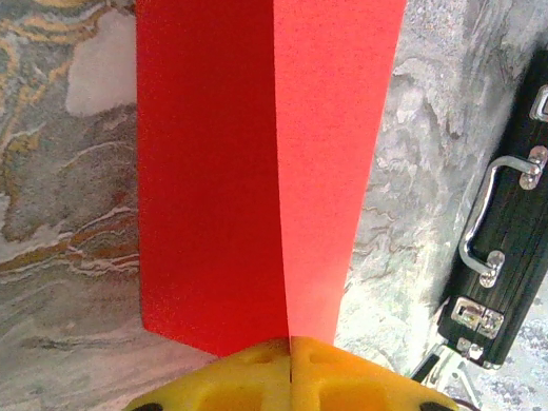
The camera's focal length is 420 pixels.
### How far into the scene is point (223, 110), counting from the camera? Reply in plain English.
The depth is 7.4 cm.

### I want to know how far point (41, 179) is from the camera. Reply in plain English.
It's roughly 7.0 cm from the lens.

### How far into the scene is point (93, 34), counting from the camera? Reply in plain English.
It's 6.7 cm away.

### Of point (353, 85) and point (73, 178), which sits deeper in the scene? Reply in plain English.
Point (353, 85), I'd say.

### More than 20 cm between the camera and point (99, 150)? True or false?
false

